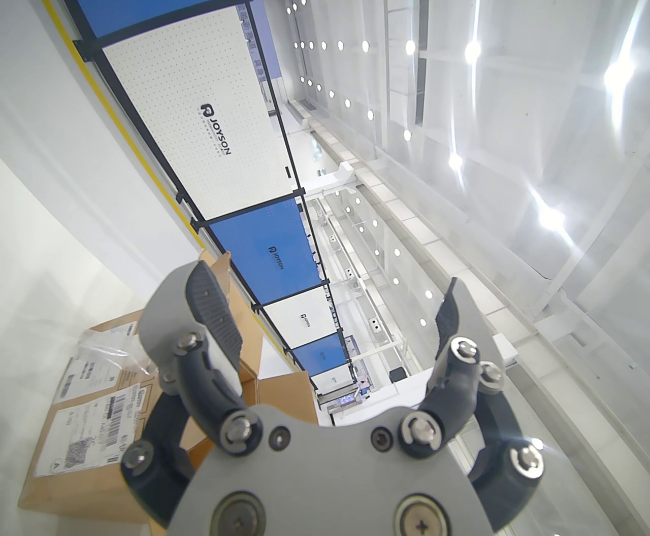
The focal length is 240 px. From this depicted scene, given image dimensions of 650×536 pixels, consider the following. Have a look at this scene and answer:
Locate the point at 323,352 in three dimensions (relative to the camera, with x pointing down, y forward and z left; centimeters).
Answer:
(169.0, 482.9, 15.7)

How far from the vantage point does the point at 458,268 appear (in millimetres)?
5880

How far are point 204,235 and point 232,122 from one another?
3.975 ft

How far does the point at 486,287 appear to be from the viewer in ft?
18.734

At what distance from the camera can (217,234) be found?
2.660 m

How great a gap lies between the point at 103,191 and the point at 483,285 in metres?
6.692

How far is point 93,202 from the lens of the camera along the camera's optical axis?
1.257 metres

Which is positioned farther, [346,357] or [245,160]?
[346,357]

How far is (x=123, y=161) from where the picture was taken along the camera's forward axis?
1633 mm

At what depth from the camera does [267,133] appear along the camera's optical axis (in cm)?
213.5

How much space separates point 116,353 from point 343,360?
210.57 inches

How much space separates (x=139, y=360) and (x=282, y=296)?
10.925 feet

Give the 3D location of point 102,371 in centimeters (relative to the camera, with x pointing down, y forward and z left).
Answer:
(13.2, 29.2, 29.4)

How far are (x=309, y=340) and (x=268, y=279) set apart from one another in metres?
1.730

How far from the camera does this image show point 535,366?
4507mm

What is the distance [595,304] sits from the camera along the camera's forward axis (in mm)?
3948

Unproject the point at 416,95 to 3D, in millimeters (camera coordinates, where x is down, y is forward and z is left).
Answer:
(-3842, 5231, -1883)

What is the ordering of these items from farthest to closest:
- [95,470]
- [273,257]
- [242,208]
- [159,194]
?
[273,257]
[242,208]
[159,194]
[95,470]

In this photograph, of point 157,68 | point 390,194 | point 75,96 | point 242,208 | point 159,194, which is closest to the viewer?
point 75,96

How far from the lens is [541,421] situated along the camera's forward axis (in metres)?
4.376

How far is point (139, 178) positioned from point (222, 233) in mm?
970

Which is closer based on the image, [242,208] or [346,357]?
[242,208]

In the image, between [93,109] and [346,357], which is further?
[346,357]
